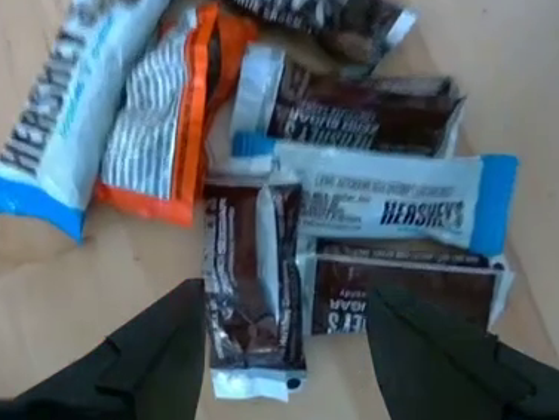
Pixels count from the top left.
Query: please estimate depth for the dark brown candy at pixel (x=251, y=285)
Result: 5.6 inches
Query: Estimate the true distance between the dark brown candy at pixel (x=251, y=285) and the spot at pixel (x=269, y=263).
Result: 0.3 inches
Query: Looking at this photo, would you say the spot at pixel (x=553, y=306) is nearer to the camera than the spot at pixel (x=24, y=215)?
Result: No
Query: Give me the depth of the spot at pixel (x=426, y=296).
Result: 6.2 inches
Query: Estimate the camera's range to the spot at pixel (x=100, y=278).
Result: 5.8 inches
